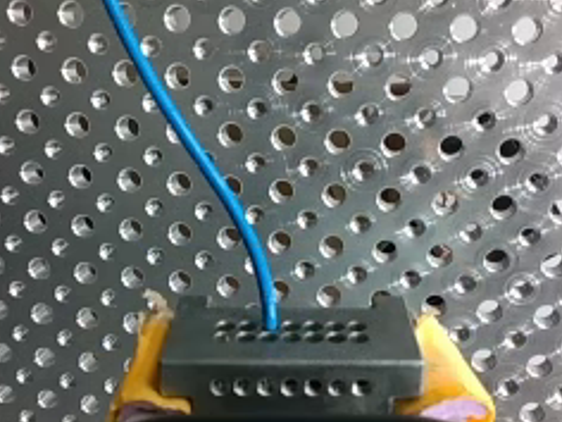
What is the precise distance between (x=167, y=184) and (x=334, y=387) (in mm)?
180

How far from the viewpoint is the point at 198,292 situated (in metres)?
0.286

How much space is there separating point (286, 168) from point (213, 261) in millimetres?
48

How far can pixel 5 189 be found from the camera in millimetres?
289

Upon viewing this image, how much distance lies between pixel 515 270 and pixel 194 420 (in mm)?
204

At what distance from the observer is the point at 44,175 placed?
28.4 cm

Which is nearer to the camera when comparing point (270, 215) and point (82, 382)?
point (270, 215)

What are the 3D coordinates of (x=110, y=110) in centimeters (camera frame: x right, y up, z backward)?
(-6.4, 3.8, -27.3)

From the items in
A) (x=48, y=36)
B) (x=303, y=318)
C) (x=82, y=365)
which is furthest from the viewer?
(x=82, y=365)

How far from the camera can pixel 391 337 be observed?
4.45 inches

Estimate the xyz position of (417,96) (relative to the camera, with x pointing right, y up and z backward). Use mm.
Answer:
(48, 40, -253)

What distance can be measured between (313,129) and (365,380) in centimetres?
16.3

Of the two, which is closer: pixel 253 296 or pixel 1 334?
pixel 253 296

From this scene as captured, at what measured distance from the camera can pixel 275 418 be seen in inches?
3.28

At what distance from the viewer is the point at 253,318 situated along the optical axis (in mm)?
119

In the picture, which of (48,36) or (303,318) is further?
(48,36)

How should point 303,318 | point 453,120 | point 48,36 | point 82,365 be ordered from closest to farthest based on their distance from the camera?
point 303,318
point 453,120
point 48,36
point 82,365

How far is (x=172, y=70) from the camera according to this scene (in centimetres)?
26.8

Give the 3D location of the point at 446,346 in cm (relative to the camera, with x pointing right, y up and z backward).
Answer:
(2.8, -2.3, -12.2)

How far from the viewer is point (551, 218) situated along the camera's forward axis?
0.839 feet

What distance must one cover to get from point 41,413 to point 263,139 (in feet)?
0.523

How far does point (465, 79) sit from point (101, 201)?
0.145 m

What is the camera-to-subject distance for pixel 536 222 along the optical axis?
0.843 feet
